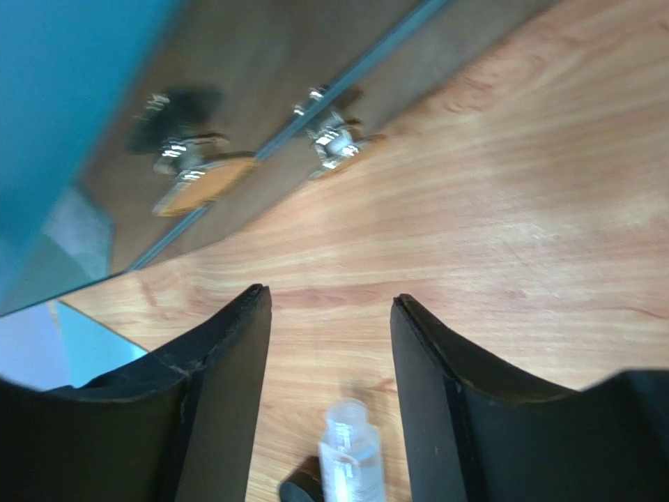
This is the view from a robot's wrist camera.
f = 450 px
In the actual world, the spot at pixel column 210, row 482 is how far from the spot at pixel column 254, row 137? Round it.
11 cm

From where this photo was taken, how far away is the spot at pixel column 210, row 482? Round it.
8 cm

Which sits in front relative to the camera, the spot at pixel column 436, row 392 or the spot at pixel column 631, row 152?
The spot at pixel column 436, row 392

